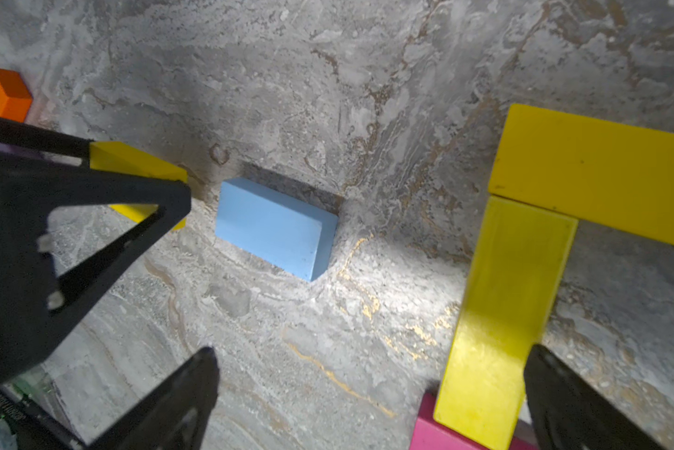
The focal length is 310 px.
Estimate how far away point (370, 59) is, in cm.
14.1
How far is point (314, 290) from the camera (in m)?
0.16
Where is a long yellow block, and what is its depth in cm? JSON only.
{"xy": [504, 319], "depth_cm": 11.5}
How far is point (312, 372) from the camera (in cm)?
16.4
